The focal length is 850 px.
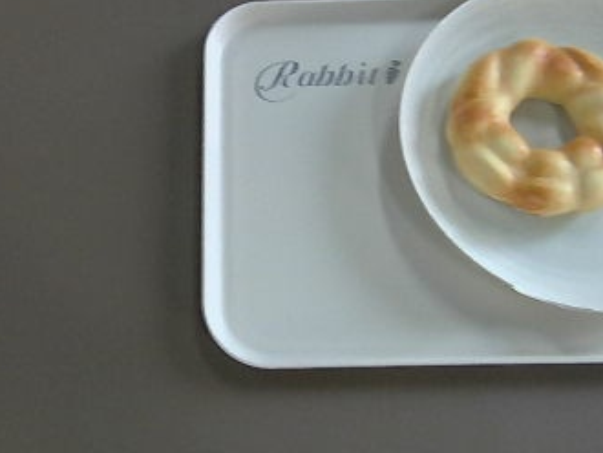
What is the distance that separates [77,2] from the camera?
0.547 m

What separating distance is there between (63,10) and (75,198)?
0.133 meters

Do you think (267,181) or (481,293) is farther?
(267,181)

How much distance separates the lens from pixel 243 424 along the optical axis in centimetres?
44.9

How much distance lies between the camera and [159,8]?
0.538m

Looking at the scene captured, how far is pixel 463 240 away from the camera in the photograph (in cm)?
46.6

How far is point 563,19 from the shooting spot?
491mm

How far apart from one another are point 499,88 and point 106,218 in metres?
0.235

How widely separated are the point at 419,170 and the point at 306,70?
0.095 m

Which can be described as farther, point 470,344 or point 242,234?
point 242,234

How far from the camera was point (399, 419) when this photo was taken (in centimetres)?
44.0

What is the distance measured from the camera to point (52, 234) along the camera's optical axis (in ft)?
1.633

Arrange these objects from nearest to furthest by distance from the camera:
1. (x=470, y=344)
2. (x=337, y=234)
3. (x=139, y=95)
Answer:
1. (x=470, y=344)
2. (x=337, y=234)
3. (x=139, y=95)

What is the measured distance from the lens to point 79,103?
0.523 meters

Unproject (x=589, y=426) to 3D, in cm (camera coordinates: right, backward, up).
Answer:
(14.2, -42.7, -9.9)

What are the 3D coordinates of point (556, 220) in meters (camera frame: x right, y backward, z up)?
(0.137, -0.462, 0.004)

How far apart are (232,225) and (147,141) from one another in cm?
7.8

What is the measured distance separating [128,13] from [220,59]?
73mm

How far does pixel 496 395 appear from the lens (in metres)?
0.438

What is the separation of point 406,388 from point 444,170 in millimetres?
123

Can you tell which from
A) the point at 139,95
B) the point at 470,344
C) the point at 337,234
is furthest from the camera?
the point at 139,95

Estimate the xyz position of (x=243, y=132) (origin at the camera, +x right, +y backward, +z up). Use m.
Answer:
(-0.034, -0.502, 0.056)
